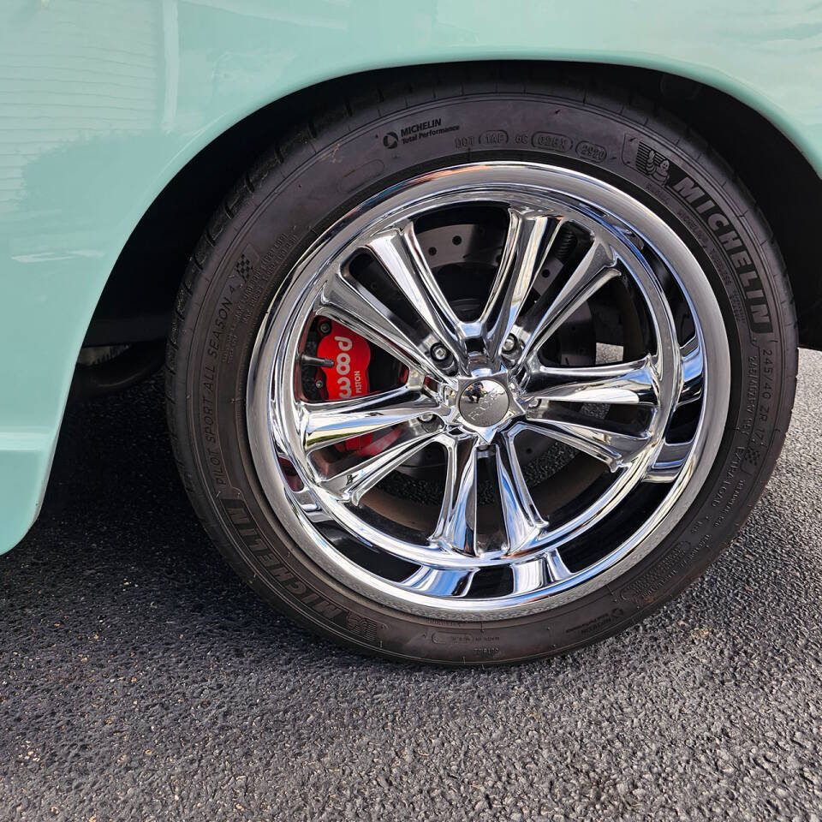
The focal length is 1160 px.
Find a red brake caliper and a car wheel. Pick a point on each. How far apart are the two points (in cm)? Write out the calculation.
Red brake caliper: at (346, 372), depth ≈ 121.4 cm
Car wheel: at (480, 369), depth ≈ 114.8 cm
Gap in the image plane ≈ 13.6 cm
Depth gap = 121.4 − 114.8 = 6.6 cm
Straight-line distance = √(gap in the image plane² + depth gap²) = √(13.6² + 6.6²) = 15.1 cm
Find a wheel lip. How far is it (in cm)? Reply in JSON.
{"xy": [627, 548], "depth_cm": 118.0}
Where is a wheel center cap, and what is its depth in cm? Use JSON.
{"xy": [484, 402], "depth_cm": 115.8}
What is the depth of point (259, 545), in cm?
112.7
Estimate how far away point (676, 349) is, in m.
1.135
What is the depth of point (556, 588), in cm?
118.7
